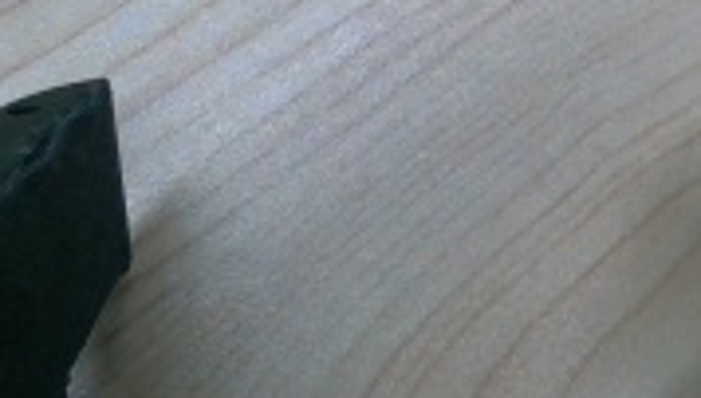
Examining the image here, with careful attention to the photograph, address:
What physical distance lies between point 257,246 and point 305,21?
0.108 feet

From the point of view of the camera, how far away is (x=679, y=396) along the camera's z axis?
0.099 m

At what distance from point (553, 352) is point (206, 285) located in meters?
0.042

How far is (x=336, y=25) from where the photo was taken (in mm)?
118

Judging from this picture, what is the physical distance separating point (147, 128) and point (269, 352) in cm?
3.4

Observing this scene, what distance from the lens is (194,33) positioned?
0.388 feet

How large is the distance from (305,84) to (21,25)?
41 mm

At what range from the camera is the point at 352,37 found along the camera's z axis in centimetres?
11.8

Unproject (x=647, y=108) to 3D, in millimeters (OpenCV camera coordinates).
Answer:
(40, -12, 113)

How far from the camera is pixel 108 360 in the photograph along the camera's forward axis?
10.2 cm

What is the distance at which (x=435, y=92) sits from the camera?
0.374ft

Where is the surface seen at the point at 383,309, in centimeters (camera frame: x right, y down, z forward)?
(0.4, 1.3, 10.4)

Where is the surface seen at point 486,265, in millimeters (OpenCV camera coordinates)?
(17, 8, 105)

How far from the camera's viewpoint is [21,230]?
7.3cm

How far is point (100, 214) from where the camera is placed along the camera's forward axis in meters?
0.087

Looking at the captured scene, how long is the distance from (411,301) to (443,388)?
1.1 cm

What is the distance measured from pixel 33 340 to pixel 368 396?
4.0cm

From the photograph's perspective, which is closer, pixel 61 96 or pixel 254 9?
pixel 61 96

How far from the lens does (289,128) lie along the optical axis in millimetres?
113
